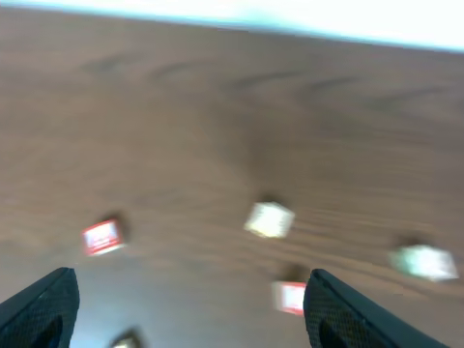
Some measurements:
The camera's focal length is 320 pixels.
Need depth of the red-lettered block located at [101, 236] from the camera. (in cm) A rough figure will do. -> 37 cm
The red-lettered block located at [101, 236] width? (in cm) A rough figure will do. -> 3 cm
